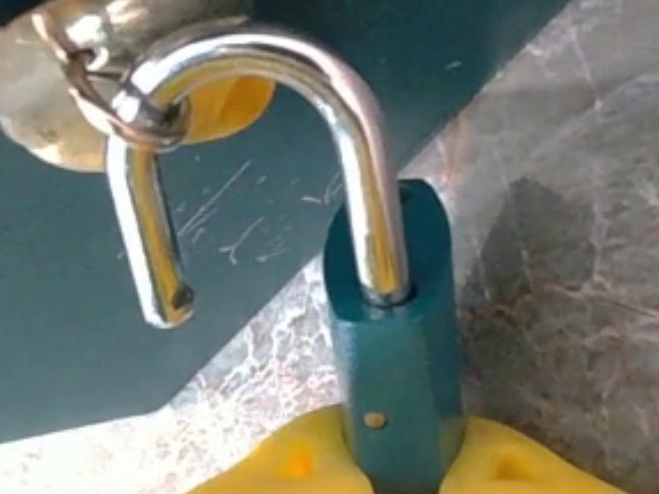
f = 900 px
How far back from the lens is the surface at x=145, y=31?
64 millimeters

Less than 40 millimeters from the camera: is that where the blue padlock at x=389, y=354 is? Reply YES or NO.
NO

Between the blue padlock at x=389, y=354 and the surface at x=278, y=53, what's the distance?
27 millimeters

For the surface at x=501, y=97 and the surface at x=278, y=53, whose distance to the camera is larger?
the surface at x=501, y=97

